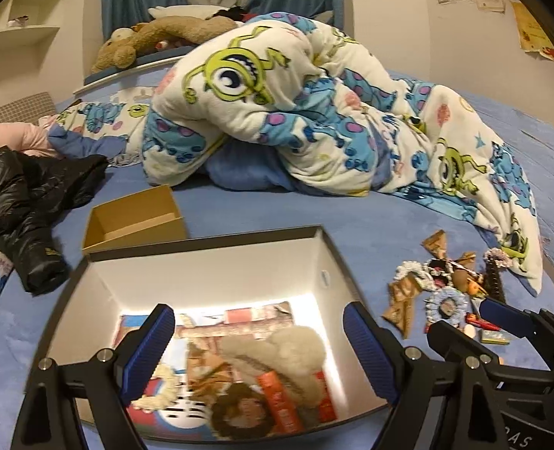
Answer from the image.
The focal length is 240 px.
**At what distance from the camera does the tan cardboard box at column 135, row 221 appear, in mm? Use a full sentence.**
The tan cardboard box at column 135, row 221 appears at a camera distance of 491mm.

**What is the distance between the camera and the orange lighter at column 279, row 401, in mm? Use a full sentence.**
The range from the camera to the orange lighter at column 279, row 401 is 178mm.

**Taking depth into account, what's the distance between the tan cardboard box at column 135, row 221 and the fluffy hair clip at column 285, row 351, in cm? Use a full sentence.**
The 3D distance between the tan cardboard box at column 135, row 221 and the fluffy hair clip at column 285, row 351 comes to 47.2cm.

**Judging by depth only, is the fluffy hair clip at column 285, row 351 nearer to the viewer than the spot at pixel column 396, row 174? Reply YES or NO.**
YES

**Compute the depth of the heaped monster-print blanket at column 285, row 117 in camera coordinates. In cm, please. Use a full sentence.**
In camera coordinates, the heaped monster-print blanket at column 285, row 117 has a depth of 48.0cm.

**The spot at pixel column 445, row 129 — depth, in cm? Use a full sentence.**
The camera sees the spot at pixel column 445, row 129 at a depth of 52.6cm.

